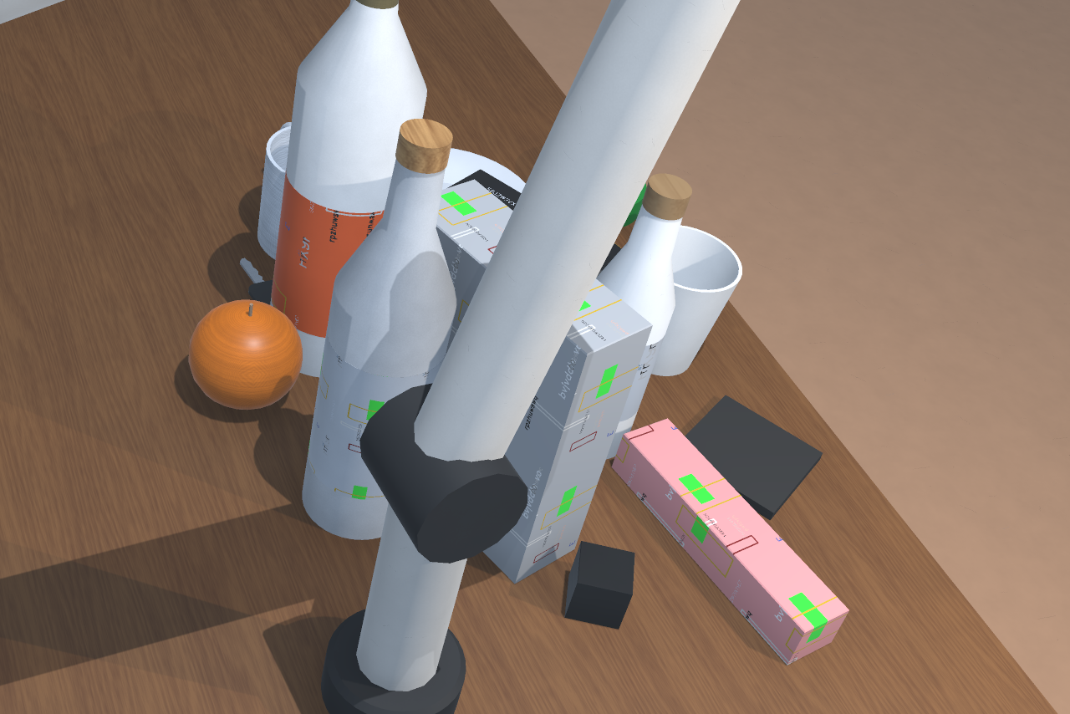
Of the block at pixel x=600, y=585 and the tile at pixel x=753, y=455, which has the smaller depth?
block
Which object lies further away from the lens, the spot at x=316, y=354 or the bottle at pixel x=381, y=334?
spot at x=316, y=354
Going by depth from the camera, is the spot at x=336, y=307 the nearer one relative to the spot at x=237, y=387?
yes
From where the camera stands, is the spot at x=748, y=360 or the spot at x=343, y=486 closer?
spot at x=343, y=486
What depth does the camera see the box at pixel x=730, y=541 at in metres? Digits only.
0.956
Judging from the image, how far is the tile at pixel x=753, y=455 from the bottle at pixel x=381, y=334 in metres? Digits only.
0.377
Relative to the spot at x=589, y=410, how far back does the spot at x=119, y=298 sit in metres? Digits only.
0.217
